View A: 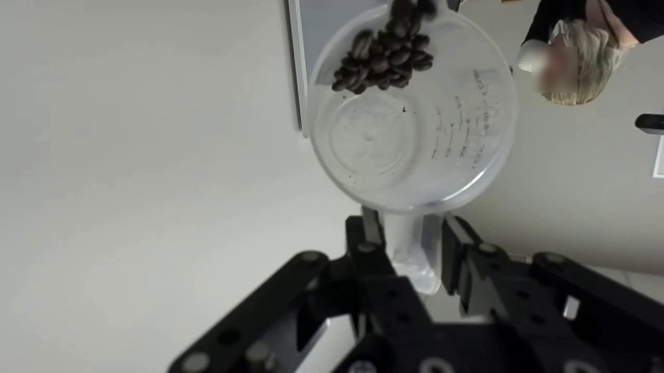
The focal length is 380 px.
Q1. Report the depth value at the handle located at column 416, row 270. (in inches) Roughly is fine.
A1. 7 inches.

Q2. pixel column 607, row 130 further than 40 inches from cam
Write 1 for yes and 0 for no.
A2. 1

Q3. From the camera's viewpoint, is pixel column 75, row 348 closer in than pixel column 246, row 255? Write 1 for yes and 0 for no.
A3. 1

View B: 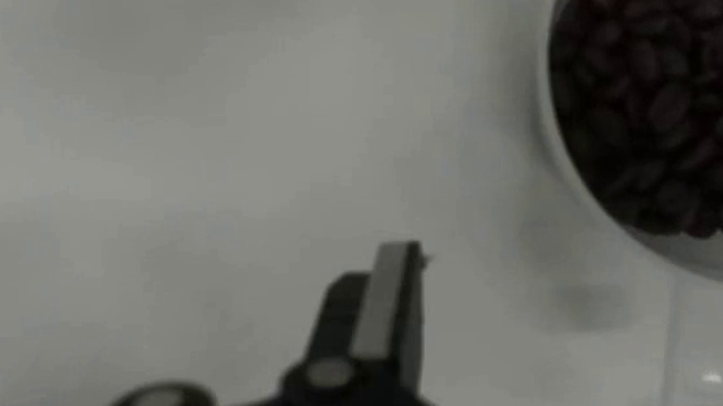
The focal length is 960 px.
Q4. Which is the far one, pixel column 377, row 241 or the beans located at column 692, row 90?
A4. Pixel column 377, row 241.

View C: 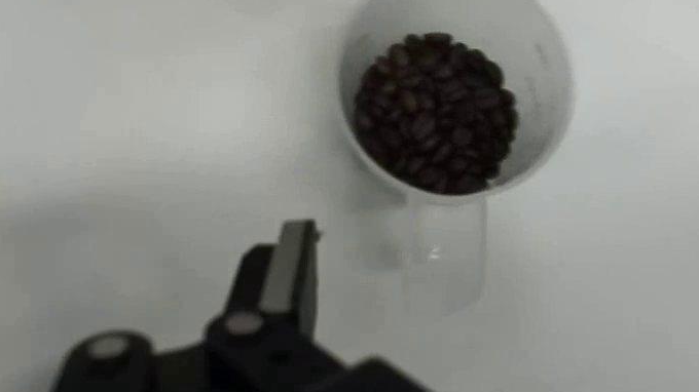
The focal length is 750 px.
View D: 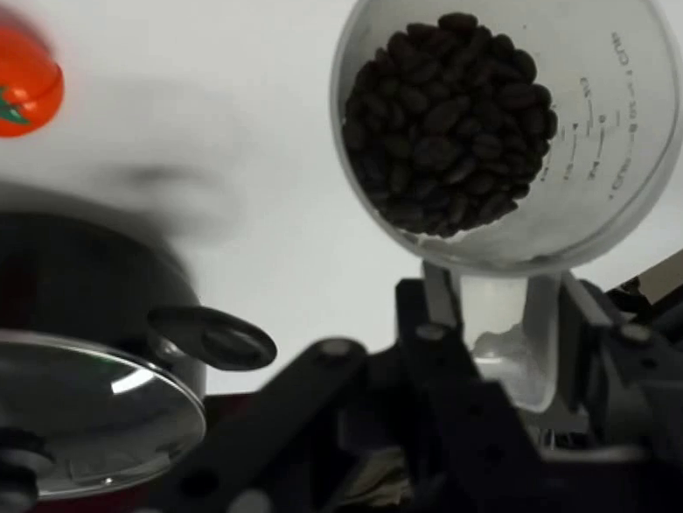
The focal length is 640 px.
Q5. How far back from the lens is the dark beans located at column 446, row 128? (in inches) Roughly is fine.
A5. 6 inches.

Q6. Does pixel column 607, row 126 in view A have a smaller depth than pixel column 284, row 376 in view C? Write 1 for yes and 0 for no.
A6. 0

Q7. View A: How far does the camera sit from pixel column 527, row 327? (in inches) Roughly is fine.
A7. 3 inches.

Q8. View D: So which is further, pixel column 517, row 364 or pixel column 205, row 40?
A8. Pixel column 205, row 40.

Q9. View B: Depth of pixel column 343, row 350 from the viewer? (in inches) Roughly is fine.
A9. 5 inches.

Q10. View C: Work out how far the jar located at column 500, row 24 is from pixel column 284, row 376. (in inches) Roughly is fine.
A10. 9 inches.

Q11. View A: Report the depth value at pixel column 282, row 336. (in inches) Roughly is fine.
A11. 4 inches.

